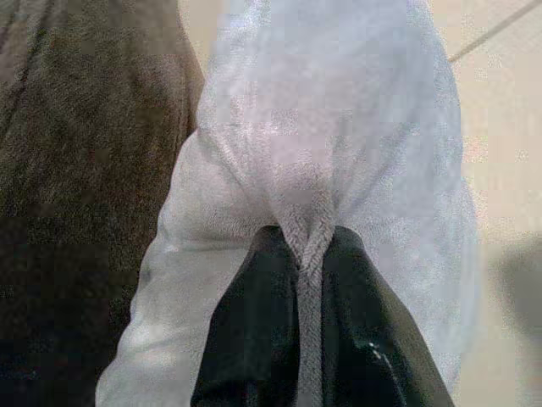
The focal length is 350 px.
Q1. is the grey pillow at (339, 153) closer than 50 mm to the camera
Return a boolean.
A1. false

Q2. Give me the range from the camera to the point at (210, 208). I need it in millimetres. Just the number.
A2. 107

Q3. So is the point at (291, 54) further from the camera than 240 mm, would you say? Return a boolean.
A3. false

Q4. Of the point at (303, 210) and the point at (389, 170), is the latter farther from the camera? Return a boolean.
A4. true

